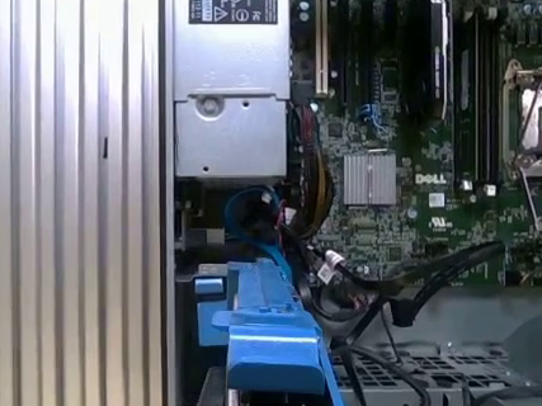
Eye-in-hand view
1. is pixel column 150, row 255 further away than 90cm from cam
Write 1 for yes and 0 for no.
0
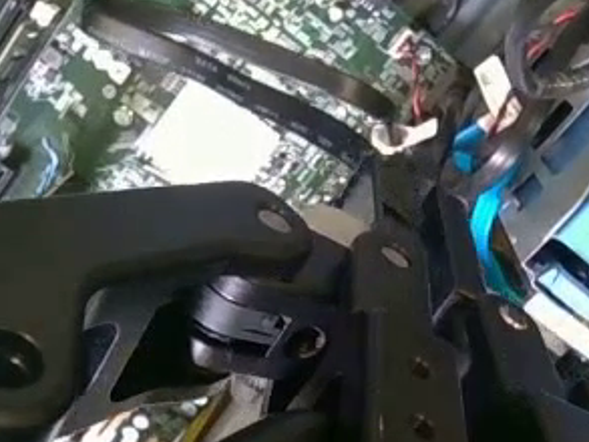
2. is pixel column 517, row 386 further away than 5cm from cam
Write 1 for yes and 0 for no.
1
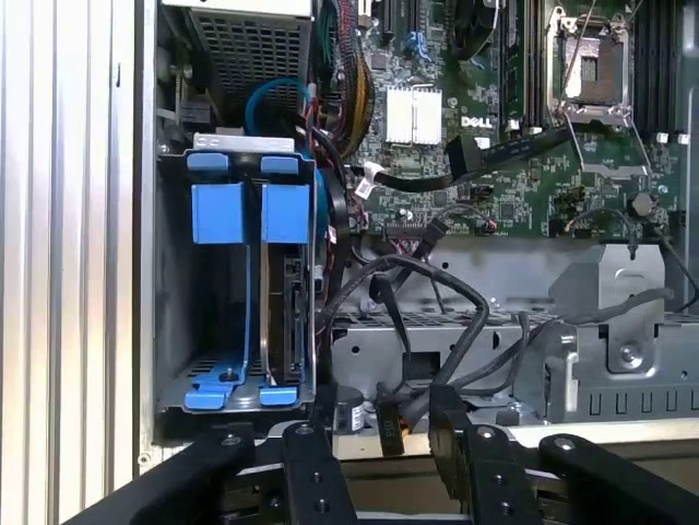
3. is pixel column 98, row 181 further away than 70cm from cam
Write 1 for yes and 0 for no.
0
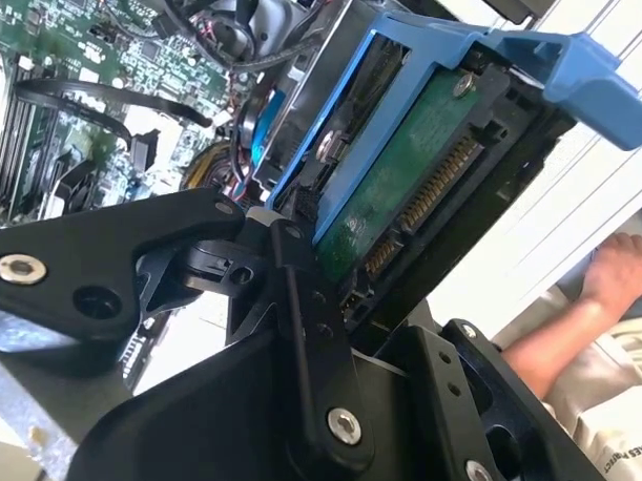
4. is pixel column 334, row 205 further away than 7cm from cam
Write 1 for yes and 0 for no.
1
